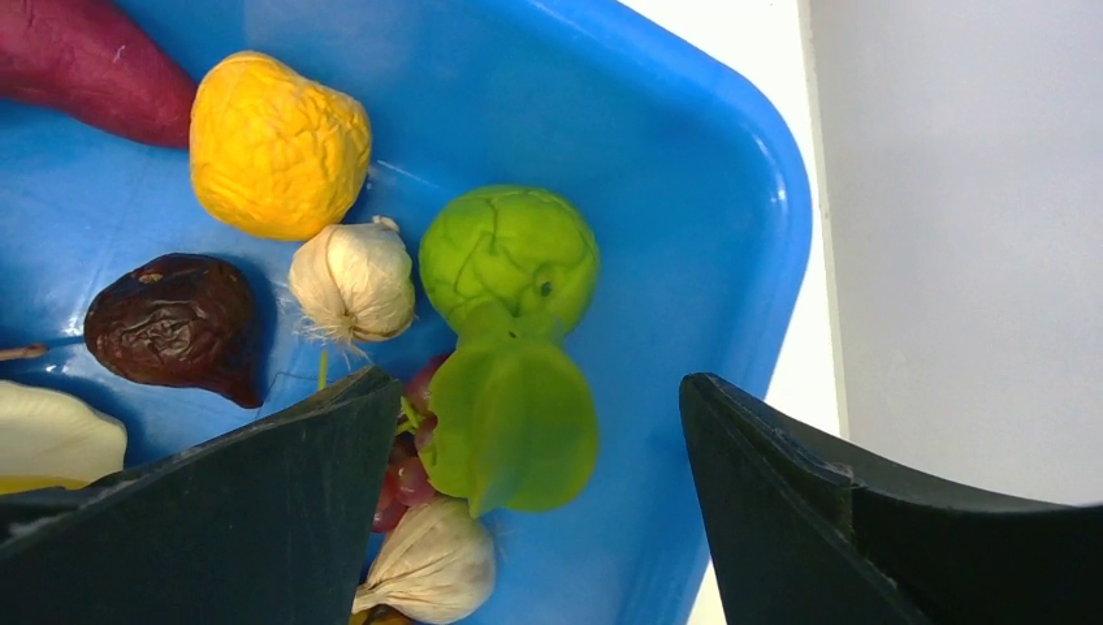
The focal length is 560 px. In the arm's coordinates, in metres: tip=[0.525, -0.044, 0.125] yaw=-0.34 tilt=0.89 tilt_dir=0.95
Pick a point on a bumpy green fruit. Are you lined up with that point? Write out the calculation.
Bumpy green fruit: pixel (507, 253)
Spot straight below the gripper: (526, 373)
Error right in the picture ~ 0.003 m
Error up in the picture ~ 0.036 m
Picture right, in the arm's axes = (cos(yaw), sin(yaw)) = (cos(-0.34), sin(-0.34)) = (0.943, -0.333)
Picture up, in the arm's axes = (-sin(yaw), cos(yaw)) = (0.333, 0.943)
Move = error right * picture right + error up * picture up = 0.003 * (0.943, -0.333) + 0.036 * (0.333, 0.943) = (0.015, 0.033) m
Goal = tip + move = (0.525, -0.044) + (0.015, 0.033) = (0.540, -0.011) m
Length of the move = sqrt(0.015**2 + 0.033**2) = 0.036 m
Lined up (within 0.02 m)? 0.036 >= 0.02, so no
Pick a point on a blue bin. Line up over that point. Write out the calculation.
Blue bin: pixel (545, 94)
Spot straight below the gripper: (526, 373)
Error right in the picture ~ 0.007 m
Error up in the picture ~ 0.080 m
Picture right, in the arm's axes = (cos(yaw), sin(yaw)) = (cos(-0.34), sin(-0.34)) = (0.943, -0.333)
Picture up, in the arm's axes = (-sin(yaw), cos(yaw)) = (0.333, 0.943)
Move = error right * picture right + error up * picture up = 0.007 * (0.943, -0.333) + 0.080 * (0.333, 0.943) = (0.033, 0.073) m
Goal = tip + move = (0.525, -0.044) + (0.033, 0.073) = (0.558, 0.029) m
Length of the move = sqrt(0.033**2 + 0.073**2) = 0.080 m
Lined up to begin with (within 0.02 m)? 0.080 >= 0.02, so no
